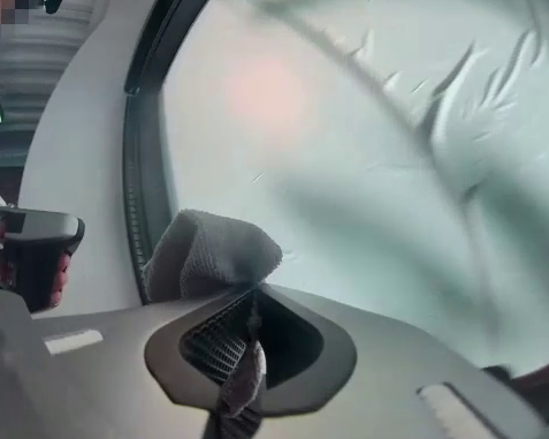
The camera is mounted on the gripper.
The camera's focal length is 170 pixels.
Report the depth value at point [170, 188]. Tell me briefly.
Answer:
About 13.1 in.
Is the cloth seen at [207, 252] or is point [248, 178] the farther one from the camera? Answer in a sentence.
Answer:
Point [248, 178] is more distant.
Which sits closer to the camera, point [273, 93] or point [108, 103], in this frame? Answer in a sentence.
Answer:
Pretty sure it's point [273, 93].
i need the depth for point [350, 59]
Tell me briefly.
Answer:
Approximately 3.7 in.
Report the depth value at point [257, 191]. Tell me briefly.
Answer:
Roughly 6.6 in from the viewpoint.
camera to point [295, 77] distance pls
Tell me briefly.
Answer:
4.9 in, roughly.
